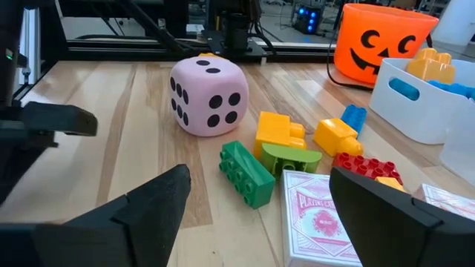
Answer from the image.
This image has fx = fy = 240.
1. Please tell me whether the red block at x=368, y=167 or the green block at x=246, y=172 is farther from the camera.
The red block is further away.
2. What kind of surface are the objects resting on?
A light wooden tabletop
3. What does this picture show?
A gripper's dark fingers reach over a wooden table scattered with colourful toy blocks, a big dotted die, a patterned box and containers.
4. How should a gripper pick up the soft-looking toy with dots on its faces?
Squeeze gently from opposite sides
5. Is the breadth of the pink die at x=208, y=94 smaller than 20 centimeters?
Yes.
